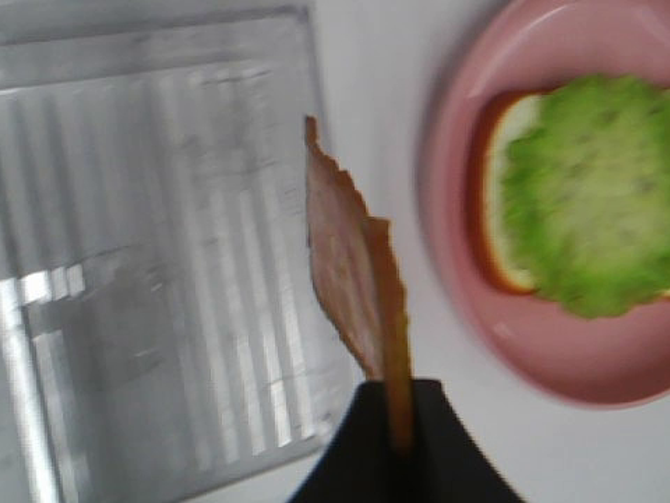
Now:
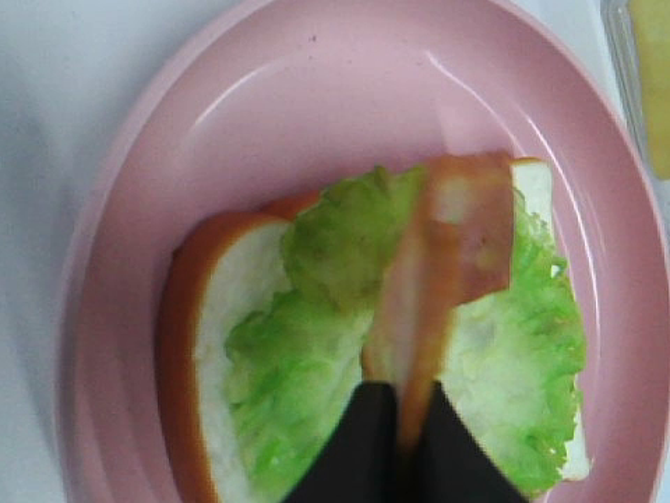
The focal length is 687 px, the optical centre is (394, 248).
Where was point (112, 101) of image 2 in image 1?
[467, 22]
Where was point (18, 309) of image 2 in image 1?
[412, 118]
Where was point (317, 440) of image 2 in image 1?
[539, 211]
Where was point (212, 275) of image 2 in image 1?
[504, 116]
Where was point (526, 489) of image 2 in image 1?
[654, 286]
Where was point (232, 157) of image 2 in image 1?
[521, 59]
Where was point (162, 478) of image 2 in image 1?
[460, 213]
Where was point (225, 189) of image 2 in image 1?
[514, 76]
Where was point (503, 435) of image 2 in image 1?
[646, 250]
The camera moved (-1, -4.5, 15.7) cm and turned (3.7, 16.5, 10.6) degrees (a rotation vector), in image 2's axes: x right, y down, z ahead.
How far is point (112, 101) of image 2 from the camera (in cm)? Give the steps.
Match in image 1: (467, 22)
Lens distortion: small
Corrected for the turn = (467, 22) rotated by (-3.7, -16.5, -10.6) degrees = (230, 75)
Shift in x = 230 - 112 = 118 px
Pixels from centre = 230 - 394 = -164 px
Depth = (focal length * move right - pixels from centre * move ahead) / shift = (687 * (-1) - (-164) * 15.7) / 118 = (-687 - (-2574.8)) / 118 = 1887.8 / 118 = 16.0 cm
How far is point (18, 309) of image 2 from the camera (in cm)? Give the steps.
Match in image 1: (412, 118)
Lens distortion: small
Corrected for the turn = (412, 118) rotated by (-3.7, -16.5, -10.6) degrees = (191, 177)
Shift in x = 191 - 18 = 173 px
Pixels from centre = 191 - 394 = -203 px
Depth = (focal length * move right - pixels from centre * move ahead) / shift = (687 * (-1) - (-203) * 15.7) / 173 = (-687 - (-3187.1)) / 173 = 2500.1 / 173 = 14.5 cm
